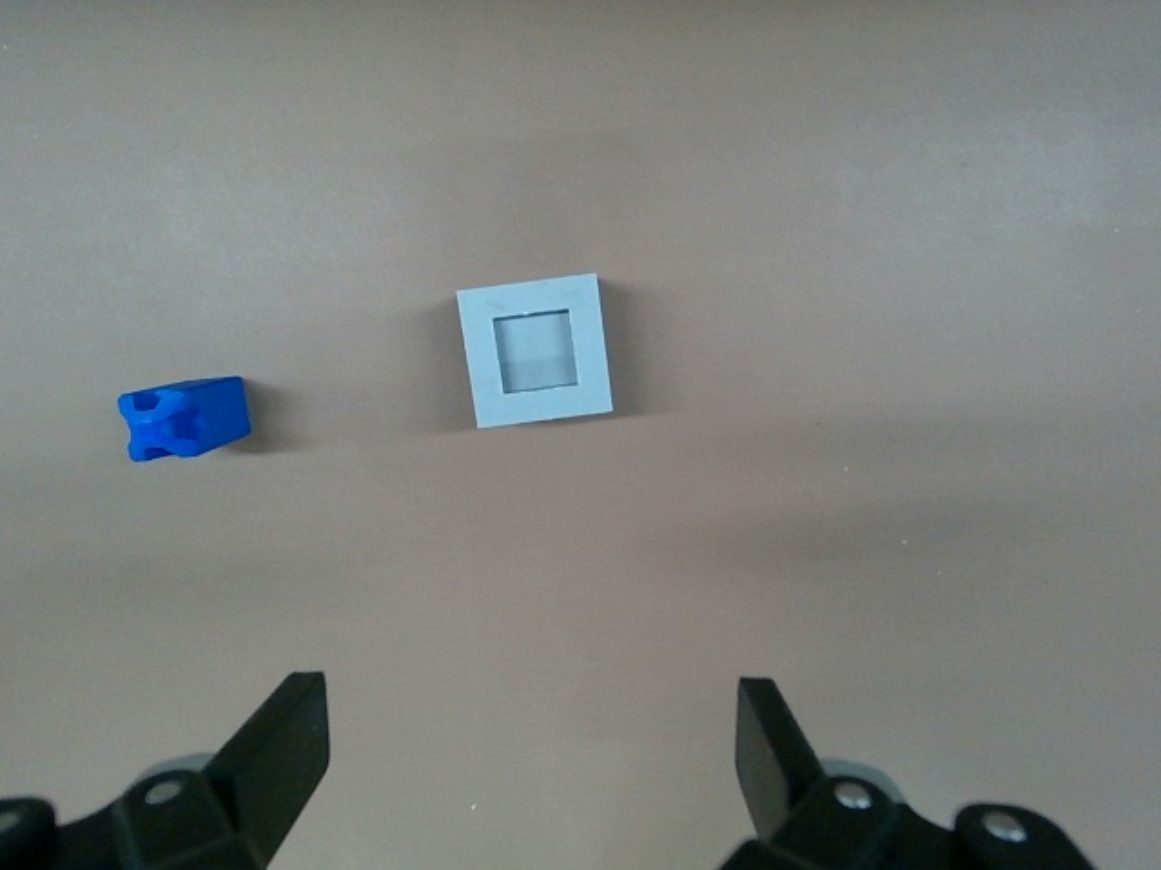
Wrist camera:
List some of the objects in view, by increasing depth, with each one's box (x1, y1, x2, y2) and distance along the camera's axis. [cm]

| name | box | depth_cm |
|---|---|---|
| blue plastic block | [457, 274, 613, 428] | 46.2 |
| blue plastic block | [118, 377, 250, 462] | 46.4 |

